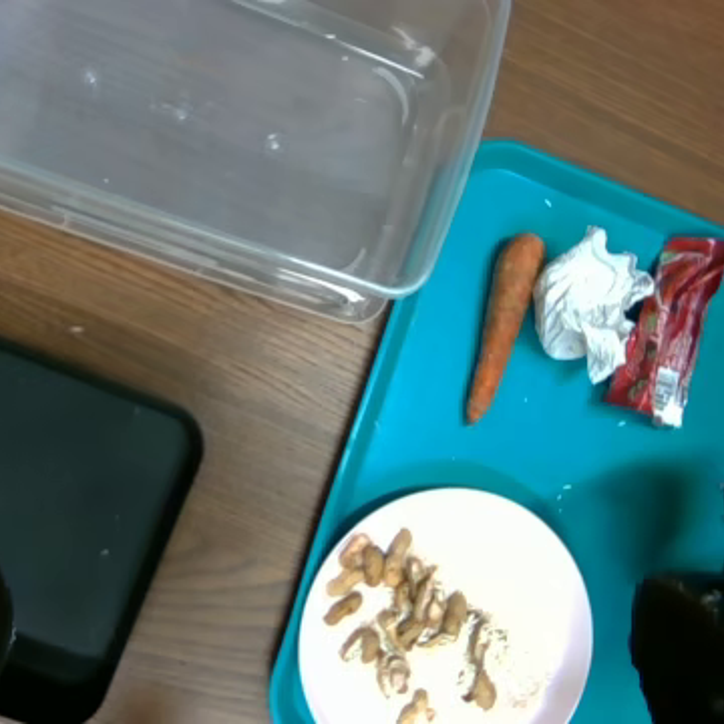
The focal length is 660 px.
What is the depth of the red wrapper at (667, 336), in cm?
44.6
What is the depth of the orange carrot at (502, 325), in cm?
41.8
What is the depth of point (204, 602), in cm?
39.9
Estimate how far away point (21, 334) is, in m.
0.389
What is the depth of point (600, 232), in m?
0.387
